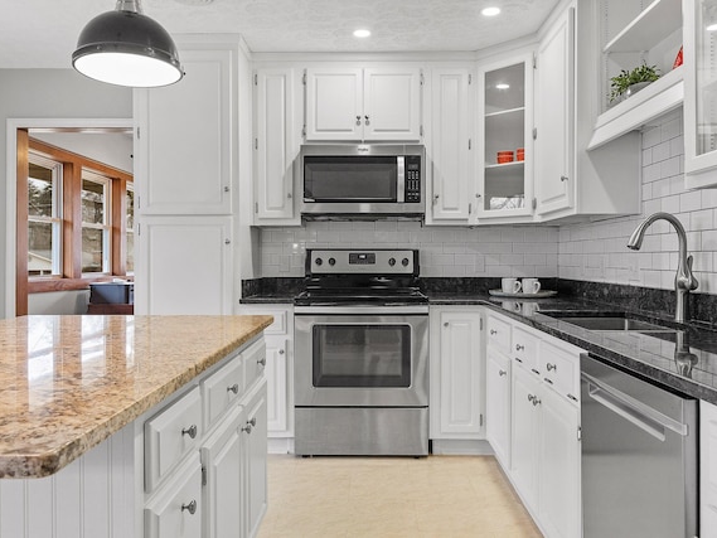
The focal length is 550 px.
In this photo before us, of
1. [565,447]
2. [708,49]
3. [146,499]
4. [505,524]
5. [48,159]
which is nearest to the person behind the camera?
[146,499]

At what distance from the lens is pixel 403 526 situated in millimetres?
2420

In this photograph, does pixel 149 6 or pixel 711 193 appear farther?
pixel 149 6

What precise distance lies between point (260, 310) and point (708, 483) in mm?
2548

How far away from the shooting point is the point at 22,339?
1.63m

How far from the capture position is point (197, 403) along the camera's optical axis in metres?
1.33

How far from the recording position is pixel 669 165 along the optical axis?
2354 mm

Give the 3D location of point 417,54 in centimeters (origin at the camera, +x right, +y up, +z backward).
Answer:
(37, 136, -351)

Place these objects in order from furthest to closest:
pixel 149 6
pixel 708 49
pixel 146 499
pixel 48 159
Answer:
pixel 48 159, pixel 149 6, pixel 708 49, pixel 146 499

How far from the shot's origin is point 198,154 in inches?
129

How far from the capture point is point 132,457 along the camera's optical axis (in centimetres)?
96

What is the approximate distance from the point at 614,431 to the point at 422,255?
7.94ft

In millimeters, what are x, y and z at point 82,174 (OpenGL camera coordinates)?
(-2903, 994, -5760)

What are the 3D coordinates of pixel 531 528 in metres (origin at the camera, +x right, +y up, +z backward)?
(0.74, -1.12, -2.40)

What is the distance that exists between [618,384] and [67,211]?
17.8ft

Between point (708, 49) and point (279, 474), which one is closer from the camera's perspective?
point (708, 49)

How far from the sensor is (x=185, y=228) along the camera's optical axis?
129 inches

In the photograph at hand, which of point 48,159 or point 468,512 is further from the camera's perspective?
point 48,159

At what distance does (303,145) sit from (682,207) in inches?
82.8

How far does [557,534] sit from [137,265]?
8.58 feet

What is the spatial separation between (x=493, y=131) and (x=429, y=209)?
630mm

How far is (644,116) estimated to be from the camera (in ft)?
6.68

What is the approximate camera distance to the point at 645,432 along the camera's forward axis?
1.32 m
